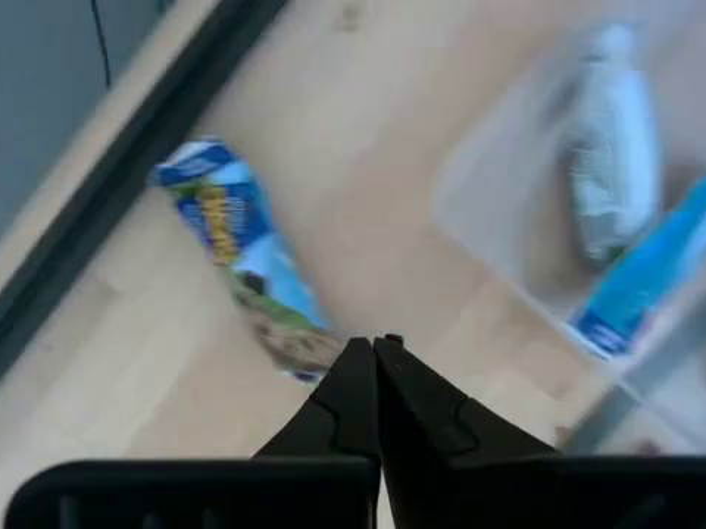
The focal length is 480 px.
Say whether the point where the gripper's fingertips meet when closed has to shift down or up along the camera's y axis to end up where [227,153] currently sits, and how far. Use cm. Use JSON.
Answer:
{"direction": "up", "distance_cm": 6.6}

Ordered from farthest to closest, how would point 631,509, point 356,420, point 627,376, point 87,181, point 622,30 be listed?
point 627,376, point 622,30, point 87,181, point 356,420, point 631,509

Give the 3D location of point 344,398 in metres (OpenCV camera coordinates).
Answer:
(-0.001, 0.021, 0.074)

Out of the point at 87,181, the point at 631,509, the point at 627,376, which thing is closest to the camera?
the point at 631,509

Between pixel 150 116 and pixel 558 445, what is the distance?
0.300 meters

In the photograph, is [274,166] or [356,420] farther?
[274,166]

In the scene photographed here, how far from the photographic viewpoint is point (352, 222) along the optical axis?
8.97 inches

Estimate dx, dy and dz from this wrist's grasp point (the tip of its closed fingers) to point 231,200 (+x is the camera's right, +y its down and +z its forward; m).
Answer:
(-0.053, -0.046, 0.083)

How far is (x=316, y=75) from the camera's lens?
0.205 m

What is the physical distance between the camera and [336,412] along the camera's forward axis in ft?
0.230

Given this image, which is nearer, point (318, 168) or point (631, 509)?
point (631, 509)

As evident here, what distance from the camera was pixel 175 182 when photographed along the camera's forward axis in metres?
0.190

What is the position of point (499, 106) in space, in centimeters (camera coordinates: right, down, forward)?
(6.9, -7.5, 23.0)

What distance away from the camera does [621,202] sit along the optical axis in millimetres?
235

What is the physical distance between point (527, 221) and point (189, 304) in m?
0.174

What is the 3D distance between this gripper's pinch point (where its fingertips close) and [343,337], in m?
0.135

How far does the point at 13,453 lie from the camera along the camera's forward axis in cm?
22.1

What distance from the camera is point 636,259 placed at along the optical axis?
230 millimetres

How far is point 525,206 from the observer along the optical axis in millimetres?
248

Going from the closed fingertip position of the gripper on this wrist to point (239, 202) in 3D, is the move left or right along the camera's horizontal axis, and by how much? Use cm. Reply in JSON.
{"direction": "left", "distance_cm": 5.0}

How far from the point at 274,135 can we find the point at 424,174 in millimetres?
73

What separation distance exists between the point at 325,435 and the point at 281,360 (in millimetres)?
168

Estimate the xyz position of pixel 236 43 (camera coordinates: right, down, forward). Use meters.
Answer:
(-0.048, -0.090, 0.190)

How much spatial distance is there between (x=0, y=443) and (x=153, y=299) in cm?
10.6

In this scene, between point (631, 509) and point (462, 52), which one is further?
point (462, 52)

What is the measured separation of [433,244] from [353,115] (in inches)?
2.94

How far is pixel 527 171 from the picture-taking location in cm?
24.3
